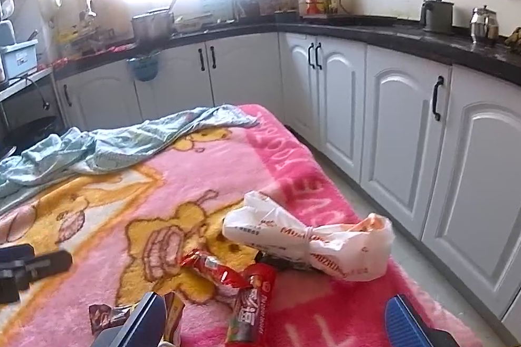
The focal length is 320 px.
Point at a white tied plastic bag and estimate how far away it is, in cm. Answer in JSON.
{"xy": [309, 244], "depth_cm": 31.4}
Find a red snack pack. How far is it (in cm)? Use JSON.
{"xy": [252, 316], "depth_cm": 26.3}
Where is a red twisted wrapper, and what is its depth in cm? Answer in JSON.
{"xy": [209, 268], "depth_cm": 31.6}
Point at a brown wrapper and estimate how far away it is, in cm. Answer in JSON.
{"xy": [109, 317], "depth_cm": 28.5}
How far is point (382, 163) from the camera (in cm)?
113.8
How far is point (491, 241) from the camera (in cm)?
71.5
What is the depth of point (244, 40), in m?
1.62
